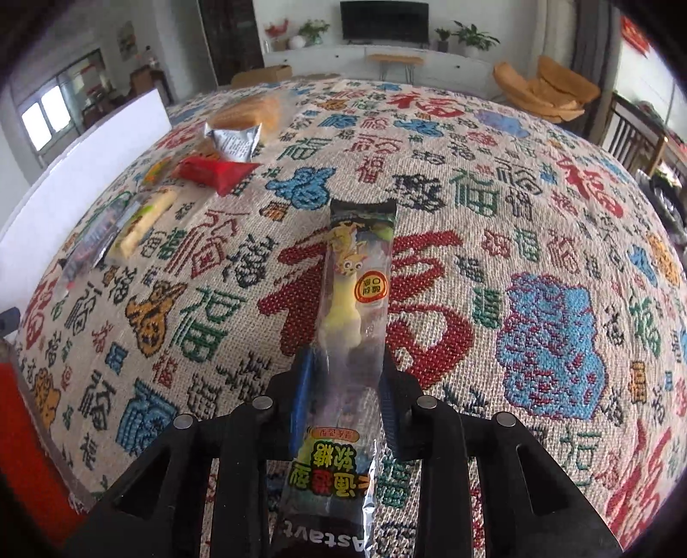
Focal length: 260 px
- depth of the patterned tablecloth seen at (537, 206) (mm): 172
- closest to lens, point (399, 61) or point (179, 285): point (179, 285)
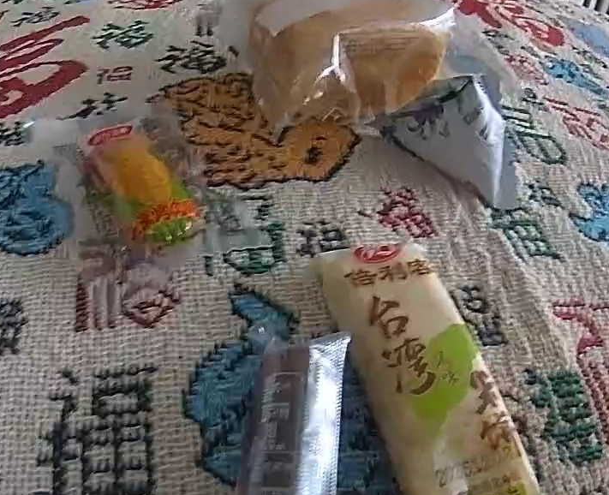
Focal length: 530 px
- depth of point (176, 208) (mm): 154
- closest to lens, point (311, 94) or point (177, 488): point (177, 488)
